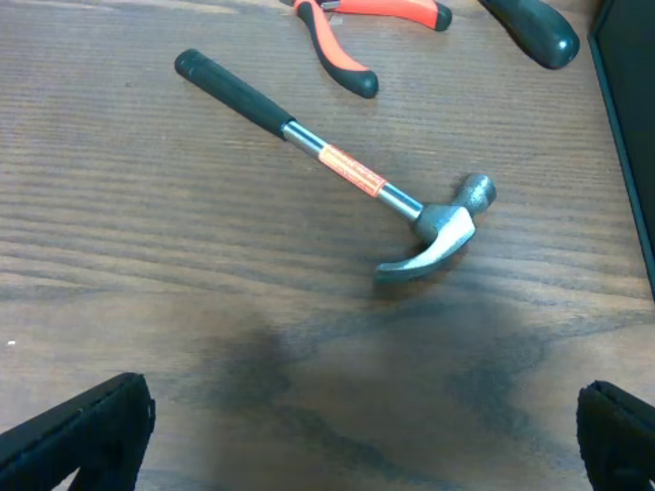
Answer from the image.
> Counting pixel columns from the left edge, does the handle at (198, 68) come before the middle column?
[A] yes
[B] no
[A] yes
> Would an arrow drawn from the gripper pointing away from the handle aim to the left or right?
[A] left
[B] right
[B] right
